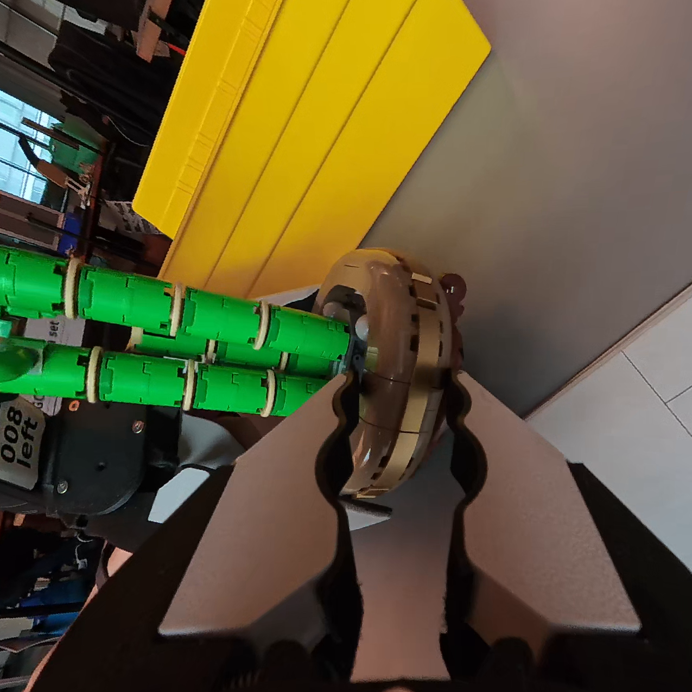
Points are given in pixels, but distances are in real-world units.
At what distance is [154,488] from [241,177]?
163mm

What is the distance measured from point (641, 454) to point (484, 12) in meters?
0.261

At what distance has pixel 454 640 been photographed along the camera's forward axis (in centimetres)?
15.4

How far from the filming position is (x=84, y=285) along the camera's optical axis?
0.438ft

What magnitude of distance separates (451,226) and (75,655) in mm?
225

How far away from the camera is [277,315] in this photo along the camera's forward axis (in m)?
0.154

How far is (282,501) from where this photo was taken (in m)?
0.084

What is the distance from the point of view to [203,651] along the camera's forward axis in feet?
0.191

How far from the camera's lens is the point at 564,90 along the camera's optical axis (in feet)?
0.657

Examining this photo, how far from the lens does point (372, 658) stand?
0.188 m

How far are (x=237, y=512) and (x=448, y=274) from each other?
0.369 ft

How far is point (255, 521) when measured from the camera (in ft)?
0.260

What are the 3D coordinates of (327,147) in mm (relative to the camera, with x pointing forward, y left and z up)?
(257, 7, 103)

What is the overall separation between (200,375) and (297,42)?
16.3 cm

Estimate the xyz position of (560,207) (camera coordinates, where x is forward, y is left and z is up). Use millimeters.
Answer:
(182, -90, 56)

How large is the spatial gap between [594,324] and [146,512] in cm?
19.9

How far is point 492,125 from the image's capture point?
9.19 inches

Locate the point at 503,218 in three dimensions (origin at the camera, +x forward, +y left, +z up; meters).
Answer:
(0.207, -0.075, 0.058)
